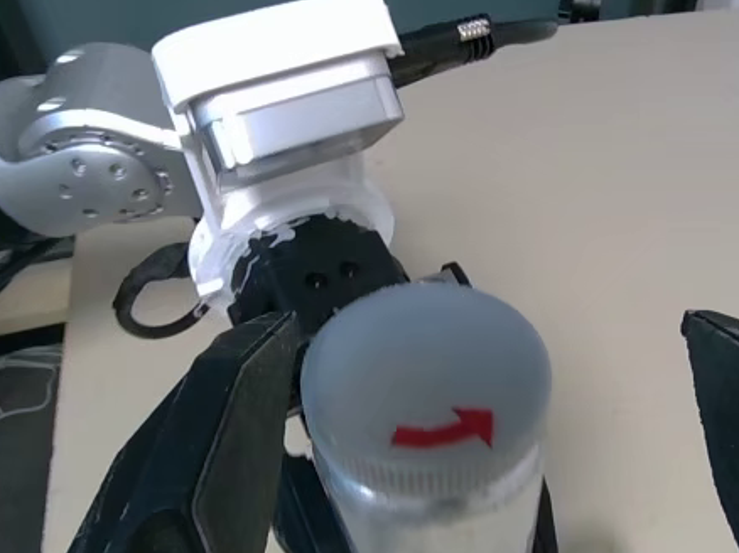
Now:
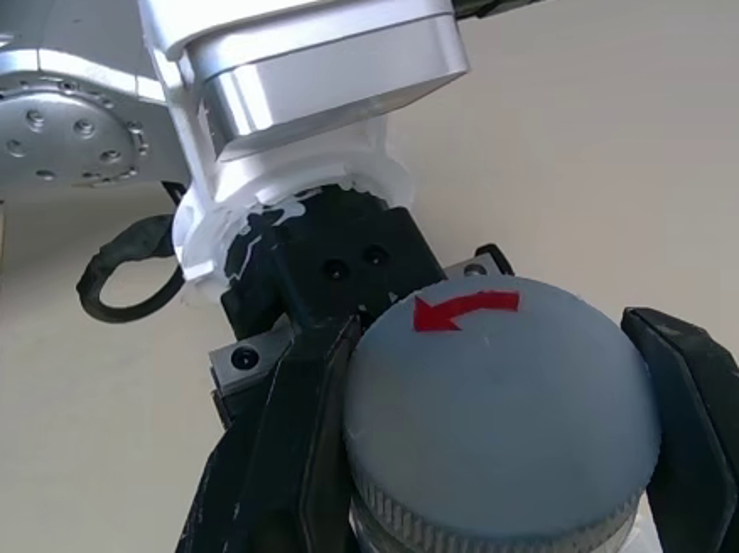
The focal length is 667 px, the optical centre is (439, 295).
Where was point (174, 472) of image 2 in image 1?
hidden
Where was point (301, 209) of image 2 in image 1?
[292, 234]
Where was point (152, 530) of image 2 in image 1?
hidden
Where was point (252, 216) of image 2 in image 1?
[252, 240]
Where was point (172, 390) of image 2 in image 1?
hidden
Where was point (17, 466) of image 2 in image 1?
[60, 480]
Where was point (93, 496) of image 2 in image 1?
hidden
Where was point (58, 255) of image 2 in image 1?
[107, 297]
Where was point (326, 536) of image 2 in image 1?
on the gripper
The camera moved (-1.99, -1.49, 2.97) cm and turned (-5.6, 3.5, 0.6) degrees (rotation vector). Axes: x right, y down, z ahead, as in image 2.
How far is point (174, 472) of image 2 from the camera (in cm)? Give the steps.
Match in image 1: hidden, so can't triangulate
Depth by eye ≈ 30.9 cm
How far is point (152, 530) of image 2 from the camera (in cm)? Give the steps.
Match in image 1: hidden, so can't triangulate
Depth by eye ≈ 29.0 cm
